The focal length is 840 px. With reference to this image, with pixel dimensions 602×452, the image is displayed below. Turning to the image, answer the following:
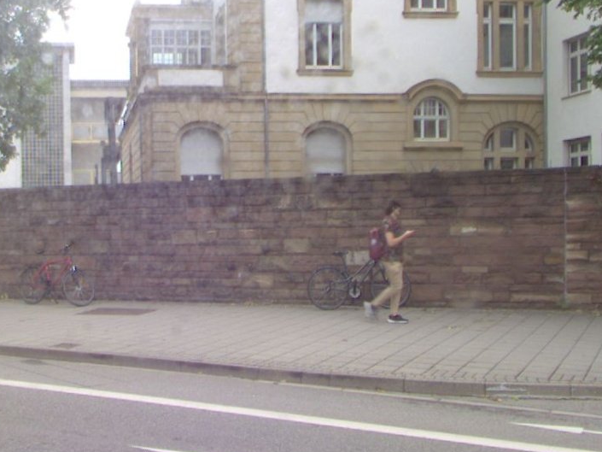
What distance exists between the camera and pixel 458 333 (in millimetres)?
11983

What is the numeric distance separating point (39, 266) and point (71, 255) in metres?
0.72

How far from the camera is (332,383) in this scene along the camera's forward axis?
9.12 meters

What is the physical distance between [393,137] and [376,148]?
765 millimetres

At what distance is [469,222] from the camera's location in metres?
14.8

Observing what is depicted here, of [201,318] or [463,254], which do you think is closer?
[201,318]

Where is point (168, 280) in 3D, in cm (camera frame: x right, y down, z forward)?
(-258, 102, 1607)

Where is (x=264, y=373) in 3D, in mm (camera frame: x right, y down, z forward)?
(-425, 1587, 9397)

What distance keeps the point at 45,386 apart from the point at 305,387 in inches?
108

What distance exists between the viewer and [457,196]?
1484 cm

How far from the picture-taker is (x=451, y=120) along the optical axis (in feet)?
108

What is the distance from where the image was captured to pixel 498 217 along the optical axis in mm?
14698

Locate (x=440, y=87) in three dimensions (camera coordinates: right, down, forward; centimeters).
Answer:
(501, -492, 3259)

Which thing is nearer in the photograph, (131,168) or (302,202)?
(302,202)

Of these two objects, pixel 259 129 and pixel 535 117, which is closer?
pixel 259 129

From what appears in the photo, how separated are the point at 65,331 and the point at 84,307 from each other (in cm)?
325

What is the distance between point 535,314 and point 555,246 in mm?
1130

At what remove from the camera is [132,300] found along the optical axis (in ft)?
53.2

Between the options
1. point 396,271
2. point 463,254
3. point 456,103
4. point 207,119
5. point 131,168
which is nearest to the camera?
point 396,271

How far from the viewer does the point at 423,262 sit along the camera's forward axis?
14.9m

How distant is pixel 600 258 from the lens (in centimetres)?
1439

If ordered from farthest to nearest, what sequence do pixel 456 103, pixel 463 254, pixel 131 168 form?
pixel 131 168
pixel 456 103
pixel 463 254

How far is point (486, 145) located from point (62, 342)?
2495 centimetres
